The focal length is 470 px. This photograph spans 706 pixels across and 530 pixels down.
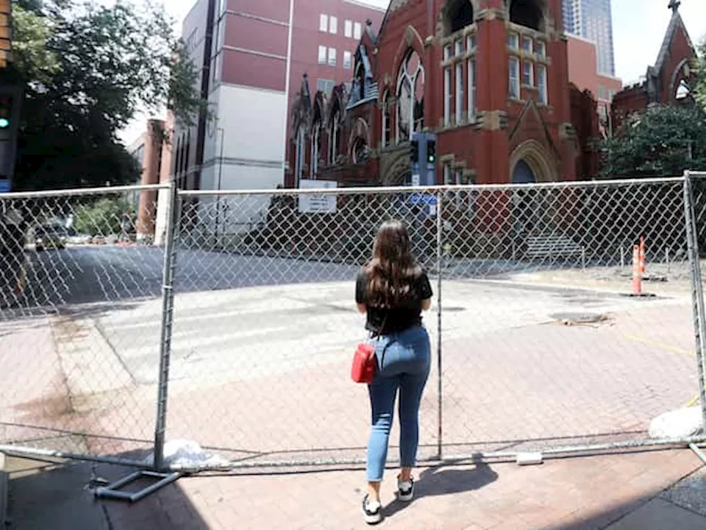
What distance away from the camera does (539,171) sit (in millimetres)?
26517

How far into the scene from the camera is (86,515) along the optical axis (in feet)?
10.1

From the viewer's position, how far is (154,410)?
5239mm

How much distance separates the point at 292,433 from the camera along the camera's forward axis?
4396 millimetres

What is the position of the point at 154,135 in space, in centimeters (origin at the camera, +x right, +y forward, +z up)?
(-947, 2302, 619)

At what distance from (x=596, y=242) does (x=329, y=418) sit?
2093 centimetres

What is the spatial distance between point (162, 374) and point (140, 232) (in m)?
4.62

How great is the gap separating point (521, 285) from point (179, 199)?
580 inches

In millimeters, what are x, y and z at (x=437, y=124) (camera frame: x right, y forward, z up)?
(4989, 27422, 8187)

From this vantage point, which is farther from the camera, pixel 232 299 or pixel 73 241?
pixel 232 299

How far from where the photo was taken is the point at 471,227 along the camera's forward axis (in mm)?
20905

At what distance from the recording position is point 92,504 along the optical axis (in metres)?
3.24

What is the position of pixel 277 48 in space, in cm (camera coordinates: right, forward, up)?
(-900, 5723, 2607)

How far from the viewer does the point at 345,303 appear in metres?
12.5

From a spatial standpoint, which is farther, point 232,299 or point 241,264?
point 241,264

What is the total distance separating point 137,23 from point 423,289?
773 inches

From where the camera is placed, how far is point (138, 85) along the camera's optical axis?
18517mm

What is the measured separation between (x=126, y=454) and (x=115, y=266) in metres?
19.9

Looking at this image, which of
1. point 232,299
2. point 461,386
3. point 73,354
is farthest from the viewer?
point 232,299

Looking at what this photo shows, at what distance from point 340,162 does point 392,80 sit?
8012 millimetres

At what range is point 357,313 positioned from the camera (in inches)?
415

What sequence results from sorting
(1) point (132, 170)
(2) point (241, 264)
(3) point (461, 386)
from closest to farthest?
1. (3) point (461, 386)
2. (1) point (132, 170)
3. (2) point (241, 264)

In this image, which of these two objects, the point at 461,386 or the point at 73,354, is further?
the point at 73,354
